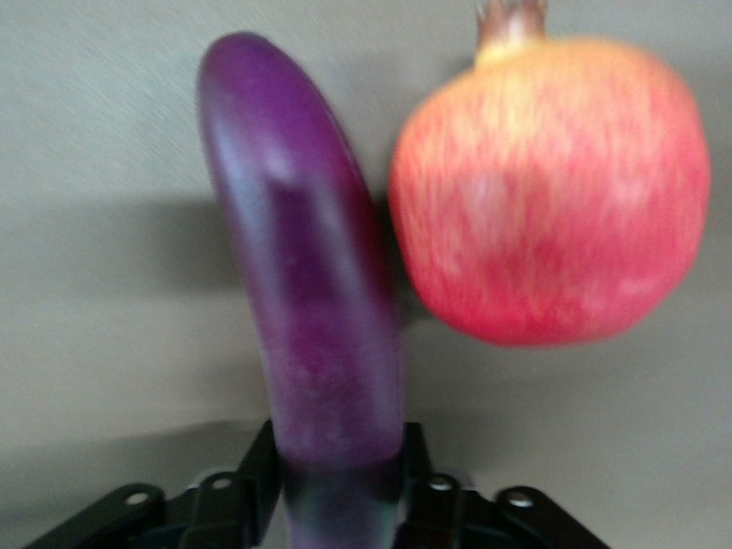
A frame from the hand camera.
| lens-to-red-orange fruit at (549, 195) distance | 88 mm |
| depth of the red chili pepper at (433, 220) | no red chili pepper in this image |
| est. distance pixel (297, 304) to the eggplant at (309, 321) | 5 mm |
| pixel (9, 286) depth value | 127 mm |
| pixel (172, 161) z-depth | 130 mm |
